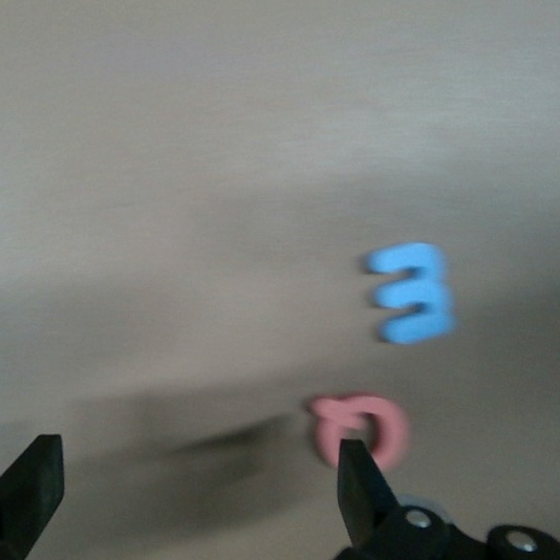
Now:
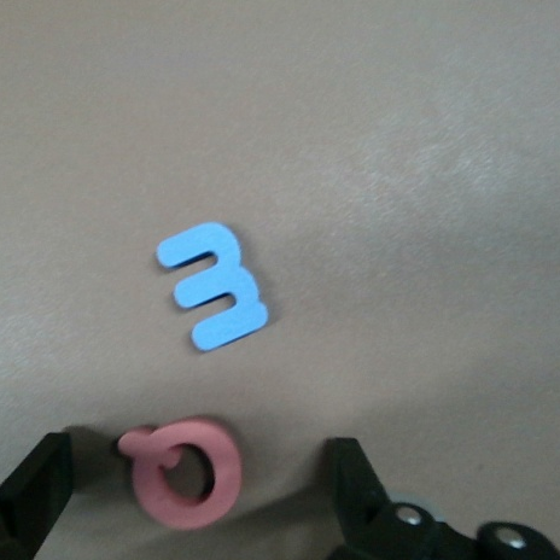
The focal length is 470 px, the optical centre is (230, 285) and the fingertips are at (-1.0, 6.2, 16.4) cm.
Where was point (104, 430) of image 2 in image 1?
[301, 392]
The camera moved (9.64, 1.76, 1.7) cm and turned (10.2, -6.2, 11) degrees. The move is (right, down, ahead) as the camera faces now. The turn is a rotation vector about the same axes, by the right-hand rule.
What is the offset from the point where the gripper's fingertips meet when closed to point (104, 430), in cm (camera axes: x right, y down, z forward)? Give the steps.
In image 1: (301, 392)
Lens distortion: small
With the camera's turn undone = (301, 392) rotated by (-10.2, 6.2, -11) degrees = (389, 466)
Parallax in x = 389 - 104 = 285 px
Pixels from centre = 389 - 230 = 159 px
Depth = (focal length * move right - pixels from centre * move ahead) / parallax = (470 * 9.64 - 159 * 1.7) / 285 = (4530.8 - 270.3) / 285 = 4260.5 / 285 = 14.9 cm
Right of the camera = (x - centre x) * depth / focal length = (104 - 230) * 14.9 / 470 = -4.0 cm
Down from the camera = (y - centre y) * depth / focal length = (430 - 285) * 14.9 / 470 = 4.6 cm
Offset = (right, down, depth) - fingertips = (-4.0, 4.6, 14.9) - (-1.0, 6.2, 16.4) = (-3.0, -1.6, -1.5) cm
Between the fingers? maybe
